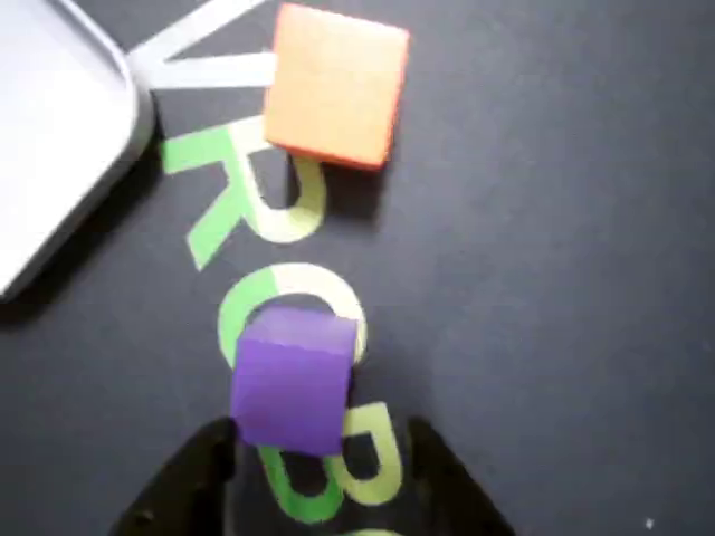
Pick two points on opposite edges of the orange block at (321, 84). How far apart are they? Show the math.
Physical size ≈ 2.3 cm
Opposite edges: (275, 76), (398, 100)
Apparent size = √((398 - 275)² + (100 - 76)²) = 125 px
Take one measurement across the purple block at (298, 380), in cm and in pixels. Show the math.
Physical size ≈ 2.6 cm
Opposite edges: (235, 372), (348, 387)
Apparent size = √((348 - 235)² + (387 - 372)²) = 114 px
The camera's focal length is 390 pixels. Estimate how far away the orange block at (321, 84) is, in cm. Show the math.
Distance = focal length × physical size / apparent size = 390 × 2.3 / 125 = 7.2 cm
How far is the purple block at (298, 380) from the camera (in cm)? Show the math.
Distance = focal length × physical size / apparent size = 390 × 2.6 / 114 = 8.9 cm
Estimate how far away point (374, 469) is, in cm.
11.8
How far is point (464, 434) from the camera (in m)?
0.116
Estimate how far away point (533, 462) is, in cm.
11.7
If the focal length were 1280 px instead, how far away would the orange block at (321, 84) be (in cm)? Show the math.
Distance = focal length × physical size / apparent size = 1280 × 2.3 / 125 = 23.6 cm
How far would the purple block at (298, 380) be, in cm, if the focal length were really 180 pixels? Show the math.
Distance = focal length × physical size / apparent size = 180 × 2.6 / 114 = 4.1 cm
